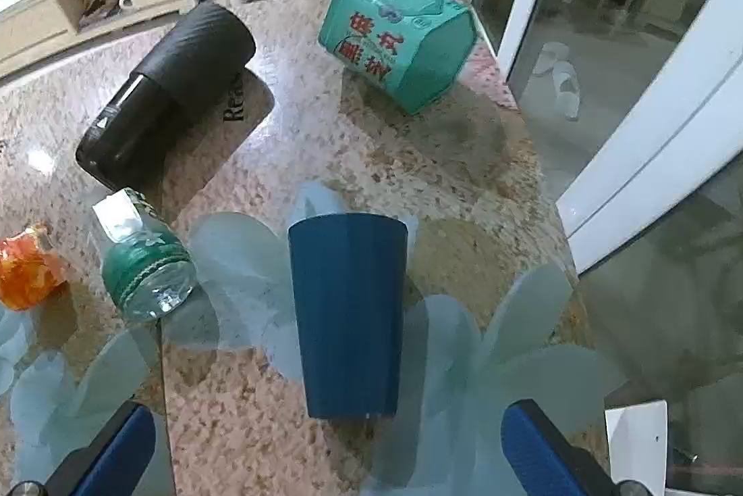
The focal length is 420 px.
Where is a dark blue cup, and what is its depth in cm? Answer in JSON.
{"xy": [348, 312], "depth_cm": 21.5}
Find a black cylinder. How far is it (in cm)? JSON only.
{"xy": [166, 103], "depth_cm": 26.6}
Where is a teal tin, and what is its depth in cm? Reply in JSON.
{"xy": [395, 35], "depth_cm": 23.6}
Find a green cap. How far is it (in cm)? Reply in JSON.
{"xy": [142, 258], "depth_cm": 22.9}
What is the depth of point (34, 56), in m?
1.394
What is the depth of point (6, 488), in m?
0.248
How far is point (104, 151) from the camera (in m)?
0.258
